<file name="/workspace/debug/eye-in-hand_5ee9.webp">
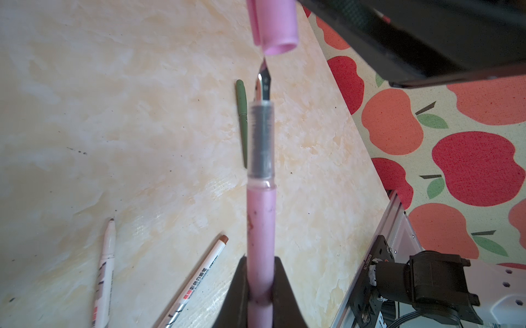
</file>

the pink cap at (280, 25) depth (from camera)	5.9 centimetres.
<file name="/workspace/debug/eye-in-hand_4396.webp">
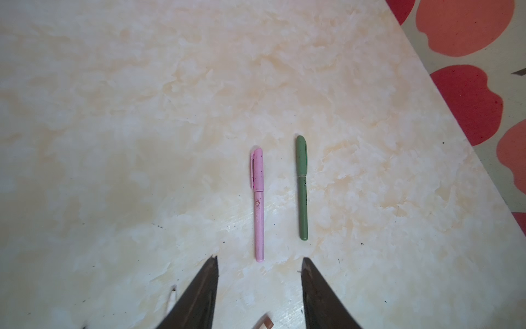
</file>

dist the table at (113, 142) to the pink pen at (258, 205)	19.6 centimetres.
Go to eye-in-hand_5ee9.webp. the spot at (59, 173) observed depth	15.9 centimetres.
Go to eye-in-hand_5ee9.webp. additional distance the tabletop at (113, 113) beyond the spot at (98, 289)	4.4 centimetres.
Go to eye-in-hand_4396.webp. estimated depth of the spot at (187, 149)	24.8 centimetres.
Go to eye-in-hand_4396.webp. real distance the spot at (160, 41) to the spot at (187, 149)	17.2 centimetres.
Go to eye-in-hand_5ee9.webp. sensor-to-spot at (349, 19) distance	7.0 centimetres.
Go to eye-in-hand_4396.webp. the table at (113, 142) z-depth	23.1 centimetres.
